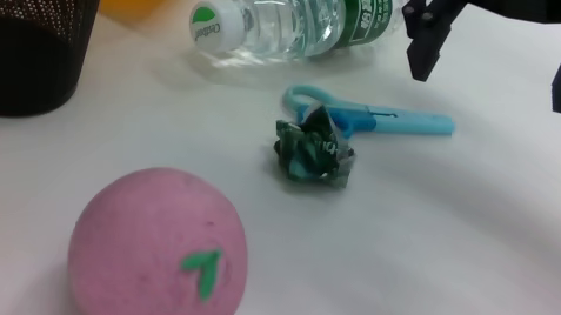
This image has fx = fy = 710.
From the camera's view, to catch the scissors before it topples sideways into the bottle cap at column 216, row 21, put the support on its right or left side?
left
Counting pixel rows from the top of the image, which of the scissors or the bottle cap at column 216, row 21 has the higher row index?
the scissors
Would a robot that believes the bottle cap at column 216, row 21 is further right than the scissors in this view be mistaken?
yes
